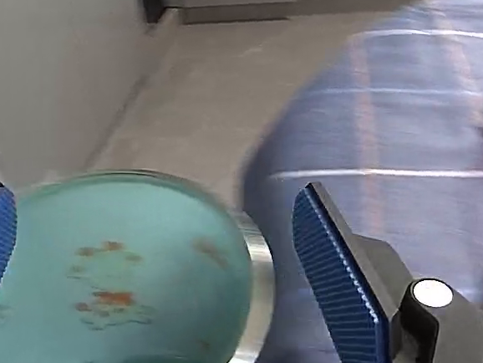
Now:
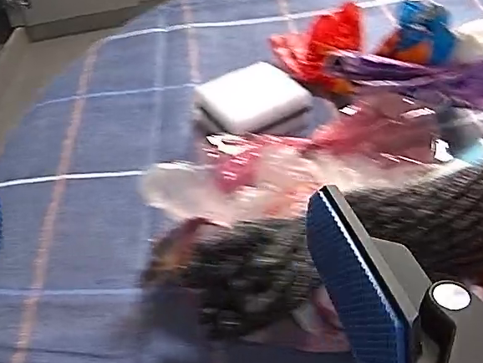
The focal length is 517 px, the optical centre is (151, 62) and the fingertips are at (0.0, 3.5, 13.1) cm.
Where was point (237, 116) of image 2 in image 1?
out of view
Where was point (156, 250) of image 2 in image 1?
out of view
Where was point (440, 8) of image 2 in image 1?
out of view
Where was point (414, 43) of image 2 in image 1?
out of view
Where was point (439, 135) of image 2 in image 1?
out of view
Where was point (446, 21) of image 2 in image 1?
out of view
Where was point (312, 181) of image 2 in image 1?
out of view
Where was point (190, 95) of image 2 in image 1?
[472, 102]
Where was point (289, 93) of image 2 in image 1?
out of view
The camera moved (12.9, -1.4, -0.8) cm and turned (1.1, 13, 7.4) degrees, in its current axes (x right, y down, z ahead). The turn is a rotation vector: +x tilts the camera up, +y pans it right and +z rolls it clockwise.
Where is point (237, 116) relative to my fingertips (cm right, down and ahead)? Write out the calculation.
In image 1: out of view, so can't triangulate
Depth by eye ~ 31.1 cm
Right of the camera = (x - centre x) * depth / focal length = (237 - 151) * 31.1 / 517 = 5.2 cm
Down from the camera = (y - centre y) * depth / focal length = (116 - 62) * 31.1 / 517 = 3.2 cm
Offset = (right, down, depth) - fingertips = (5.2, 3.2, 31.1) - (0.0, 3.5, 13.1) = (5.2, -0.3, 18.0) cm
Between the fingers? no
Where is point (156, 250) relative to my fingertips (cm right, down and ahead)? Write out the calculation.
In image 1: out of view, so can't triangulate
Depth by eye ~ 20.7 cm
Right of the camera ~ 0.2 cm
Down from the camera ~ 7.9 cm
Offset = (right, down, depth) - fingertips = (0.2, 7.9, 20.7) - (0.0, 3.5, 13.1) = (0.2, 4.4, 7.6) cm
Between the fingers? no
